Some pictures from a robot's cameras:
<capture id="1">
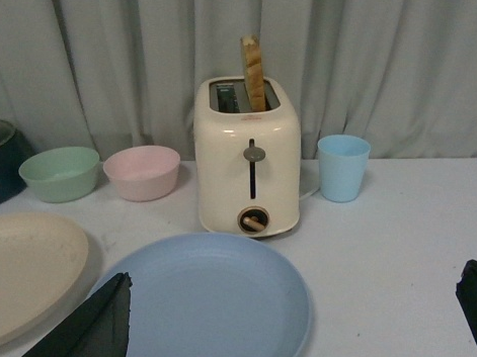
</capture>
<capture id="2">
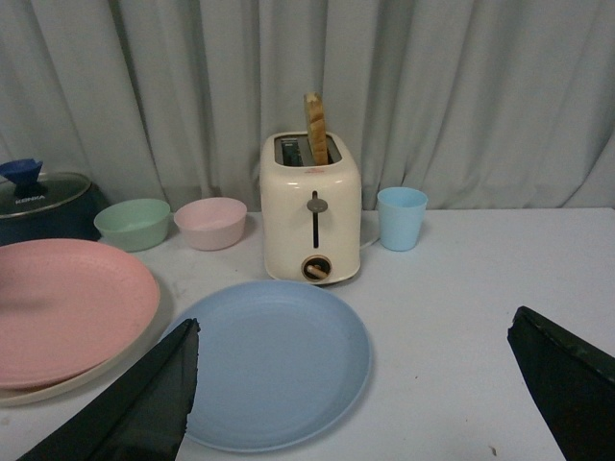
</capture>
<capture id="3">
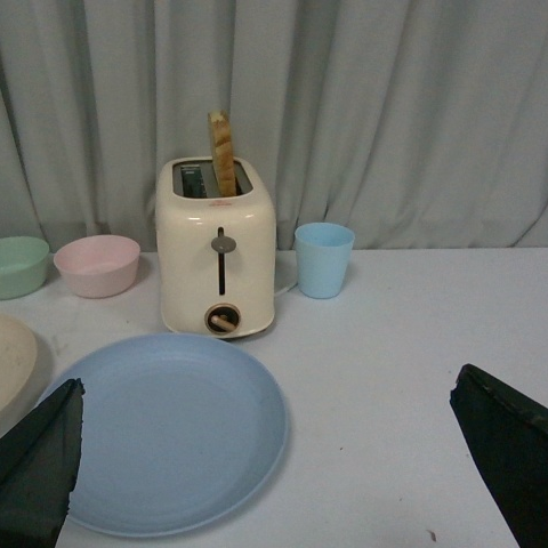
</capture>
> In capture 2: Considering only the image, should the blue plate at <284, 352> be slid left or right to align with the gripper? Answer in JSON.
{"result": "right"}
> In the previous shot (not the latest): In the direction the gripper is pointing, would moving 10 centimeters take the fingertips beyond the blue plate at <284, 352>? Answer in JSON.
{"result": false}
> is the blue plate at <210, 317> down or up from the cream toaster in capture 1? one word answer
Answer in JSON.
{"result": "down"}
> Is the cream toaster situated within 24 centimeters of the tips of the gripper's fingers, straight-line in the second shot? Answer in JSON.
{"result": false}
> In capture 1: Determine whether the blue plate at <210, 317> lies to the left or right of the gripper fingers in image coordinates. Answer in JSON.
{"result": "left"}
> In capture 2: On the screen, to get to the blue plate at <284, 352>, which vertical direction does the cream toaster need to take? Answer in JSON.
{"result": "down"}
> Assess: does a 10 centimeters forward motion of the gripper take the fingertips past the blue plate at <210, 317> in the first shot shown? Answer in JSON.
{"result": false}
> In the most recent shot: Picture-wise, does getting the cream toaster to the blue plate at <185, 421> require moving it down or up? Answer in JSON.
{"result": "down"}
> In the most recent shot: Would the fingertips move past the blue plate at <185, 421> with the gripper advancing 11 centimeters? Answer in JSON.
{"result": false}
